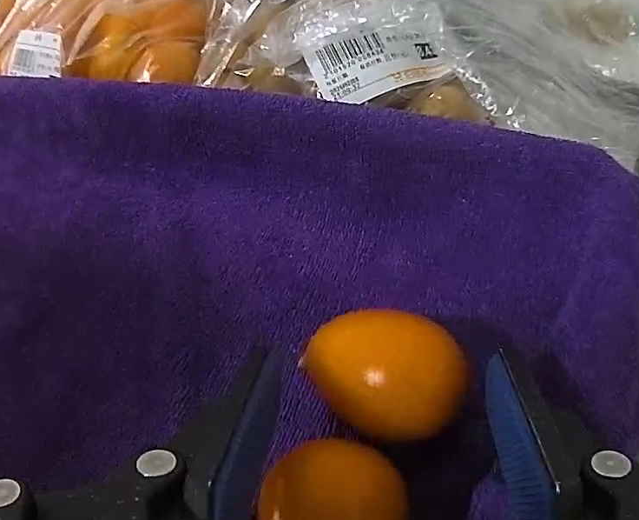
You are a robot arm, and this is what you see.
Input: Please report the distance between the lens and the spot at pixel (x=31, y=433). (in mm) Leave out the unit.
Output: 149
Input: Please report the distance between the lens and the spot at pixel (x=15, y=92). (in mm) Leave out the unit.
Output: 207
Input: Please report the distance between the lens and the spot at pixel (x=61, y=51). (in mm) Leave out the unit.
Output: 219
